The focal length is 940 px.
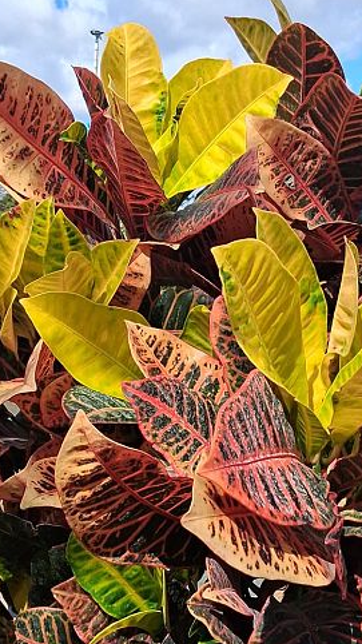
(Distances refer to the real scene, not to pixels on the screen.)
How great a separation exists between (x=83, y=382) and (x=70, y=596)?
279mm

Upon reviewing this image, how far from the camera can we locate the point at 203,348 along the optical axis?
1.06 meters

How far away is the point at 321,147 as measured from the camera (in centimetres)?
115

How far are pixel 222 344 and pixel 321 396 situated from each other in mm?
124

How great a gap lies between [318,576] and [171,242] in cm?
49

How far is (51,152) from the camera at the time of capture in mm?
1285

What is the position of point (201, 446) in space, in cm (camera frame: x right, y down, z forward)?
(2, 12, 91)

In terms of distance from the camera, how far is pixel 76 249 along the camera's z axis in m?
1.18

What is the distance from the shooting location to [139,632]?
112cm

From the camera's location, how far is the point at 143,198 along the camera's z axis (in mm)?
1239

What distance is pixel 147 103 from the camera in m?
1.39

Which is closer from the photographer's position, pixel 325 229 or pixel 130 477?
pixel 130 477

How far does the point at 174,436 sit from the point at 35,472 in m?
0.21

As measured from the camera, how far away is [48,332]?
958 millimetres

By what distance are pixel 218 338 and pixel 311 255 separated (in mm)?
335

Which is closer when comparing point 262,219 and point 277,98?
point 262,219

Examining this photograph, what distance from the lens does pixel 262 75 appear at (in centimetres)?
120

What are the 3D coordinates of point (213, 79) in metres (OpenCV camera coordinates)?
(0.04, -0.32, 1.27)

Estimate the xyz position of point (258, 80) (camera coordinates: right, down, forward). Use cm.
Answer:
(10, -30, 120)

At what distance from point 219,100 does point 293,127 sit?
16 centimetres
